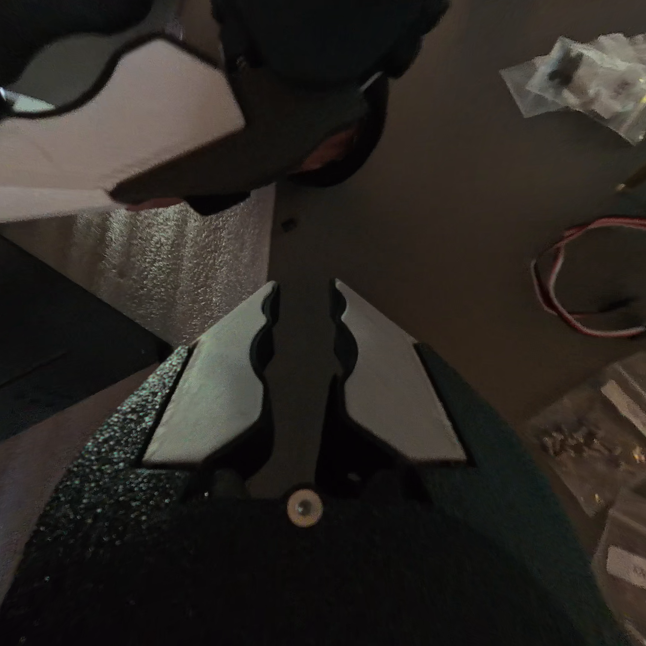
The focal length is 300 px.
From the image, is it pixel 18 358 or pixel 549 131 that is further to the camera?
pixel 549 131

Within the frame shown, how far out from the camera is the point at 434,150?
17.9cm

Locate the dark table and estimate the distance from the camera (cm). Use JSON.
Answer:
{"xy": [435, 227], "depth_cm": 16.9}

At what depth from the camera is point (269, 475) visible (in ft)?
0.50

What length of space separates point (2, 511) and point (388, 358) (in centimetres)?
23.5

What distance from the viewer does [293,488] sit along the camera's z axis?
0.15 m

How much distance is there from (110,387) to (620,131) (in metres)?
0.31

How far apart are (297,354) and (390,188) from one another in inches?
4.37

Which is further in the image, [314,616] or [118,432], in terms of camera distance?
[118,432]

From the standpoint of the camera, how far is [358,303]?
0.12 metres

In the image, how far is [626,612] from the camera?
124mm

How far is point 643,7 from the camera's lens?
17.8 cm

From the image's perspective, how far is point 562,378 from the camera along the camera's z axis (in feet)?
0.47

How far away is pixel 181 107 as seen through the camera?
7.3 centimetres

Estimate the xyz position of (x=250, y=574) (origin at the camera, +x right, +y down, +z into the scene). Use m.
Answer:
(-0.011, 0.036, 0.045)

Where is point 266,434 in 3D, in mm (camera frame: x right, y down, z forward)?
(-14, 27, 73)

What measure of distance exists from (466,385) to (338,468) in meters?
0.09

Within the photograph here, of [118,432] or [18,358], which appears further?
[18,358]
